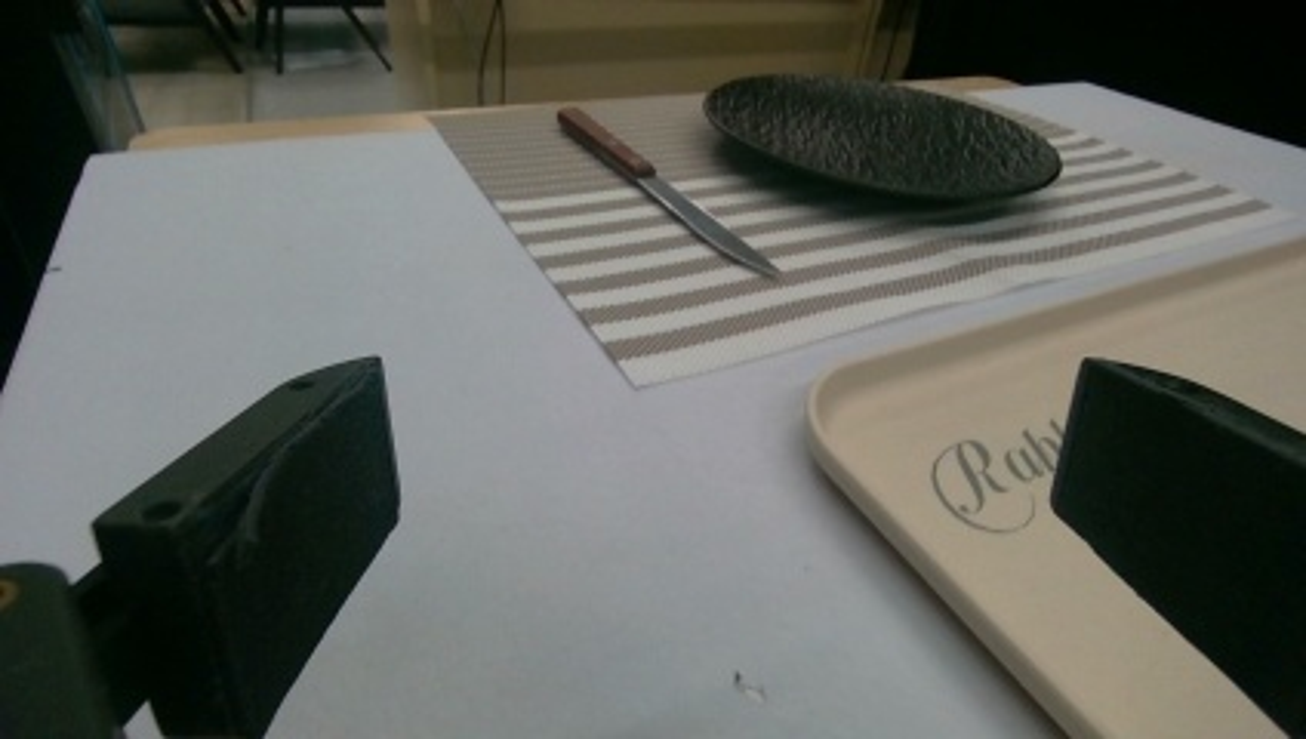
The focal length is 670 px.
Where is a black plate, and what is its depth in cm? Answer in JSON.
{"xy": [904, 143], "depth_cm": 42.3}
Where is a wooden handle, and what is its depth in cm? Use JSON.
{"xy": [577, 124], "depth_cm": 39.3}
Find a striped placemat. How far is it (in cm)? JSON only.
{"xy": [882, 260], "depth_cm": 30.8}
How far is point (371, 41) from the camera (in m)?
2.937
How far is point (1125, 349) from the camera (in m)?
0.259
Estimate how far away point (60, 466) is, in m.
0.173
